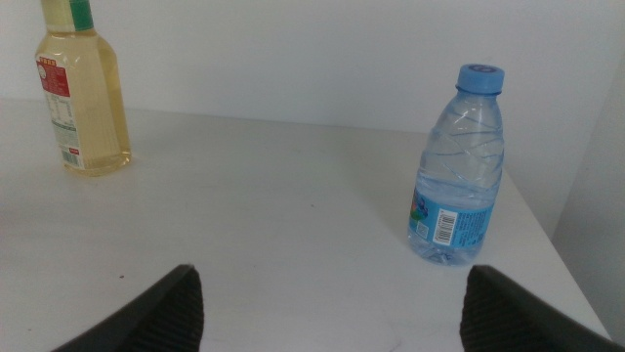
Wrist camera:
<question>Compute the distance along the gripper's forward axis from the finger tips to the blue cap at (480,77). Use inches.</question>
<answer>8.7 in.</answer>
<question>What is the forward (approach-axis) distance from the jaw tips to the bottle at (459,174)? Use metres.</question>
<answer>0.227 m.</answer>
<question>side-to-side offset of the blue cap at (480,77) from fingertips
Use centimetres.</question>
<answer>Right by 11.3 cm.</answer>
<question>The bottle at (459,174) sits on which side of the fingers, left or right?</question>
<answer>Right.</answer>
